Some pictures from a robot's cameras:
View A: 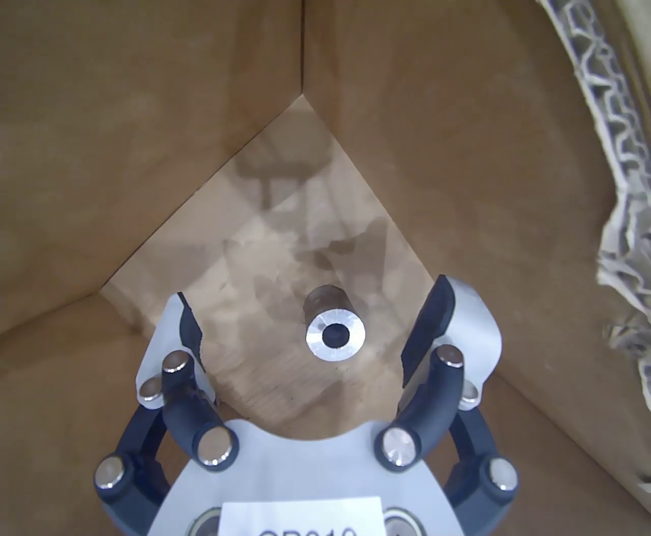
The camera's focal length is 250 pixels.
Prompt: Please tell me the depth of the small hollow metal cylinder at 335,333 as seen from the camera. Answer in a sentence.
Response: The depth is 168 mm.

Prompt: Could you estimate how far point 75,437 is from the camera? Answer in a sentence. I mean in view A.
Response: That's 128 mm.

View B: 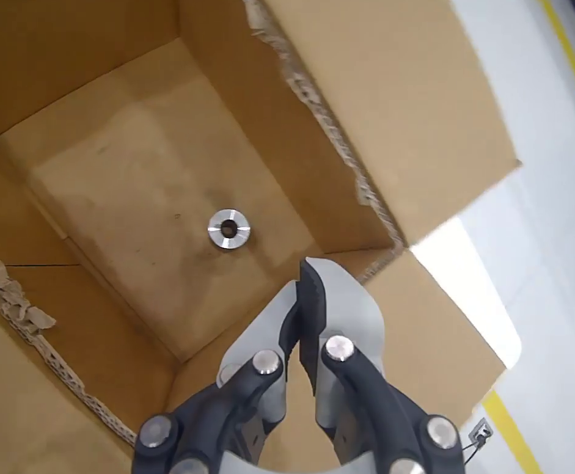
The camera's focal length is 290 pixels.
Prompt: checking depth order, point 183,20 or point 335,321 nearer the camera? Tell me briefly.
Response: Closer: point 335,321

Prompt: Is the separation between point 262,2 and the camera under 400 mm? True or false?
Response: True

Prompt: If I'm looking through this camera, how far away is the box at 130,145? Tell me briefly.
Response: Roughly 323 mm.

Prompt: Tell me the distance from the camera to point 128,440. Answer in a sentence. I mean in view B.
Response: Its depth is about 195 mm.

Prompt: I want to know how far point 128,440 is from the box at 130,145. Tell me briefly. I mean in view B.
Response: About 269 mm apart.

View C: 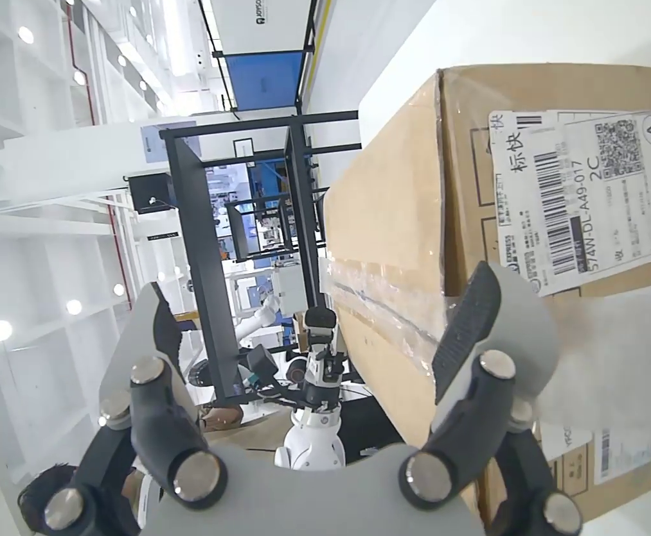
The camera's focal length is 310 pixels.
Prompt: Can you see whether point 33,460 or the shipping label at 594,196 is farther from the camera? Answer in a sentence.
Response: Point 33,460 lies farther out.

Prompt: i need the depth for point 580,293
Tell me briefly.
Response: Maybe 146 mm.

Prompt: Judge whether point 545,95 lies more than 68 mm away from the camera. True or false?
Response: True

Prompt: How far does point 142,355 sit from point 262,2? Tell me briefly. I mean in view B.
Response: Around 311 mm.

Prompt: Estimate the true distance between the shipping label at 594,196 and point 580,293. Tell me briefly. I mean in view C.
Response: About 48 mm, straight-line.

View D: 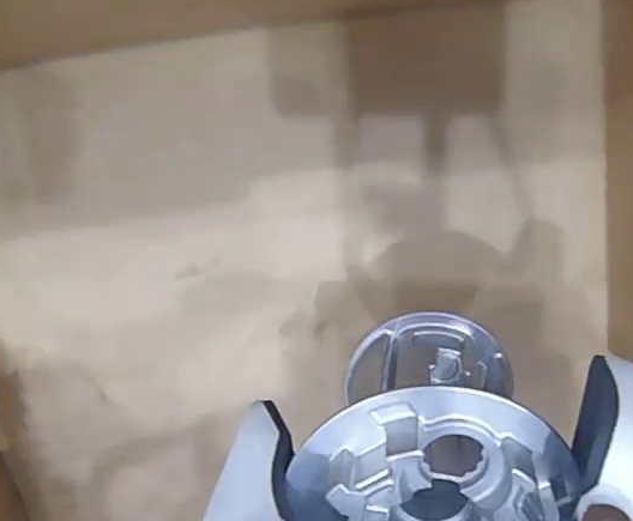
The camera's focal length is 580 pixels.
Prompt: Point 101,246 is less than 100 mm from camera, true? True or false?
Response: False

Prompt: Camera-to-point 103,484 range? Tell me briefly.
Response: Somewhere near 222 mm.

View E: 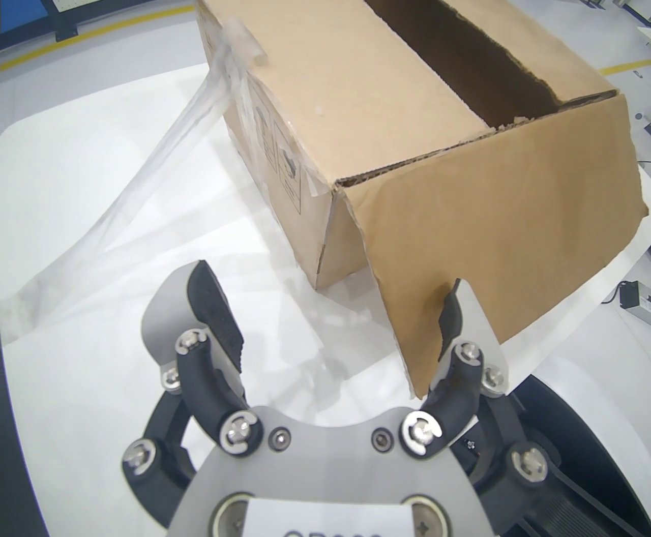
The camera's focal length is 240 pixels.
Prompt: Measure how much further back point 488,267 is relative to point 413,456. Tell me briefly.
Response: Around 84 mm deeper.

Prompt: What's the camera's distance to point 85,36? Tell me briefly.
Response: Depth: 1297 mm.

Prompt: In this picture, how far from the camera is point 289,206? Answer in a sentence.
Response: I'd estimate 187 mm.

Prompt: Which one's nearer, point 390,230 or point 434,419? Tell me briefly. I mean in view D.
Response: Looks like point 434,419.

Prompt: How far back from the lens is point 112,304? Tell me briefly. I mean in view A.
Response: Roughly 196 mm from the viewpoint.

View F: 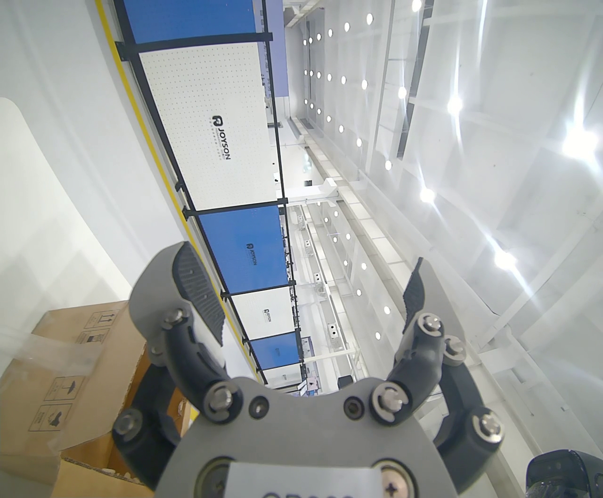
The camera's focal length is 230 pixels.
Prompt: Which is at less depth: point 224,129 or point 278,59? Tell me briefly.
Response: Point 224,129, it seems.

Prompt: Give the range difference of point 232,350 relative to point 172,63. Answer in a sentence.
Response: Point 232,350 sits 1936 mm further back.

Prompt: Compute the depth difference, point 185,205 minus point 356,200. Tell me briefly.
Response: Estimated -2408 mm.

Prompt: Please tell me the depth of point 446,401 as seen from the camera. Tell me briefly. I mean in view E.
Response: Looks like 68 mm.

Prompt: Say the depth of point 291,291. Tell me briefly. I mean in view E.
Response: Roughly 252 mm from the viewpoint.

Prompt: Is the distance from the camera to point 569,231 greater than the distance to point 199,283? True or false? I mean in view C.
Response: False

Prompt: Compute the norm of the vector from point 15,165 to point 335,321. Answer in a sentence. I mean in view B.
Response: It's about 357 mm.

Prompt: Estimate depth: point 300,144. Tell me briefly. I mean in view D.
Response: Around 194 mm.

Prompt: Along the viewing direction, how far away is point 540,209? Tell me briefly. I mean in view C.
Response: 138 mm, roughly.

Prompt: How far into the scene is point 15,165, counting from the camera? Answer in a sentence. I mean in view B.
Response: The camera is 297 mm from point 15,165.

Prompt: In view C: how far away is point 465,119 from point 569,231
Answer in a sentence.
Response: My estimate is 74 mm.

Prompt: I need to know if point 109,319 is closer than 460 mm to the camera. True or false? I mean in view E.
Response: True

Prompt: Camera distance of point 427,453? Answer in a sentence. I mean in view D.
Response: That's 105 mm.

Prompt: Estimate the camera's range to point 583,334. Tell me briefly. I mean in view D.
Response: Maybe 194 mm.

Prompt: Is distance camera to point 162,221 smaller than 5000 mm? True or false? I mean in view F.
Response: True

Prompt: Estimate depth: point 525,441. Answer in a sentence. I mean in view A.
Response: Point 525,441 sits about 171 mm away.

